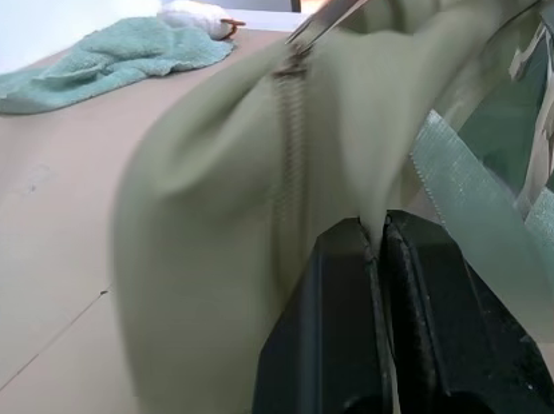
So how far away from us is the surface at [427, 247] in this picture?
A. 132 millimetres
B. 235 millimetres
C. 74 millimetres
C
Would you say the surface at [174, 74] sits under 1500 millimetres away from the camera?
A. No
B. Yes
B
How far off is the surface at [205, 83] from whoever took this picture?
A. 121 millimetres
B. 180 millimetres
A
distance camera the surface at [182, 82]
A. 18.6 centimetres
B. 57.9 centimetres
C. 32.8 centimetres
B
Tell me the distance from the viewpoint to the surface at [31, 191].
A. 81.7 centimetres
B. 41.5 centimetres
B
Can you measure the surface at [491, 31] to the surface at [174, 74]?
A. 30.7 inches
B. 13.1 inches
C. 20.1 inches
C
